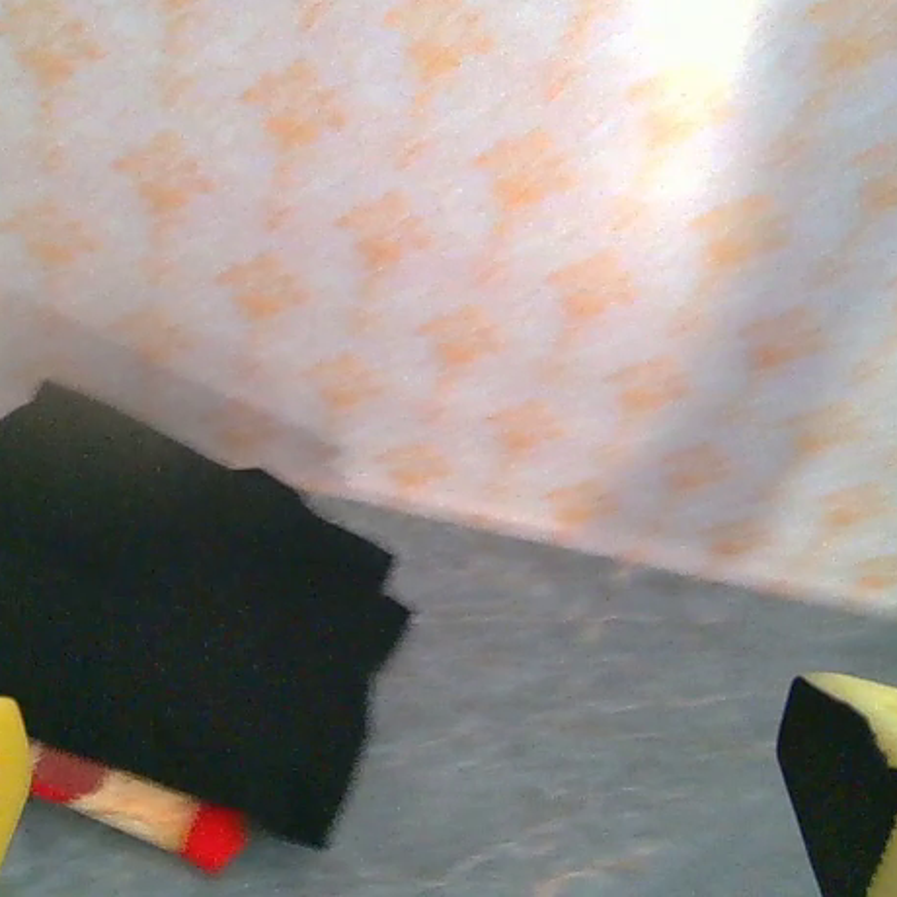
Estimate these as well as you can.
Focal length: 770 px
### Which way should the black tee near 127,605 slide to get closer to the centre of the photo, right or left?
right

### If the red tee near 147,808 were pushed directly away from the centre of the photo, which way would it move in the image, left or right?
left

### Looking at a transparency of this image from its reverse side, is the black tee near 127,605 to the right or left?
right

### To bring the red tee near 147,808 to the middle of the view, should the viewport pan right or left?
left

